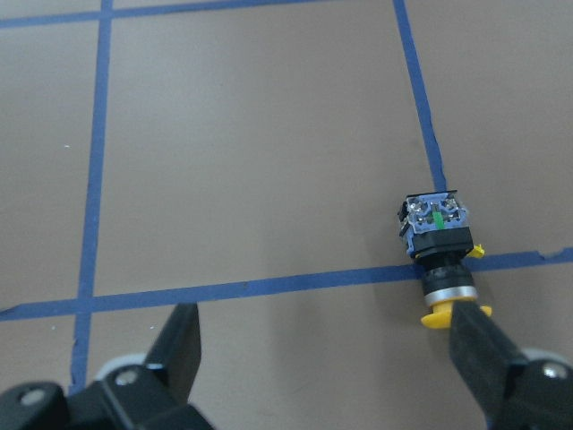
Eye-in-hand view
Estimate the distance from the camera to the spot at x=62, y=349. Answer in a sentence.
The depth is 0.249 m.

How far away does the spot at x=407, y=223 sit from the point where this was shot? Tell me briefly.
Somewhere near 0.252 m.

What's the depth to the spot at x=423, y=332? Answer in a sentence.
The spot at x=423, y=332 sits about 0.253 m away.

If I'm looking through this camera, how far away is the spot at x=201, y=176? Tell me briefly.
Estimated at 0.288 m.

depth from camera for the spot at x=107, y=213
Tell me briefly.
Roughly 0.279 m.

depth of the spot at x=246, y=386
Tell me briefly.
About 0.242 m.

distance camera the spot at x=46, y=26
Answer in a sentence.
The camera is 0.333 m from the spot at x=46, y=26.

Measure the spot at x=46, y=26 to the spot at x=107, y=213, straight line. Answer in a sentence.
It comes to 0.176 m.

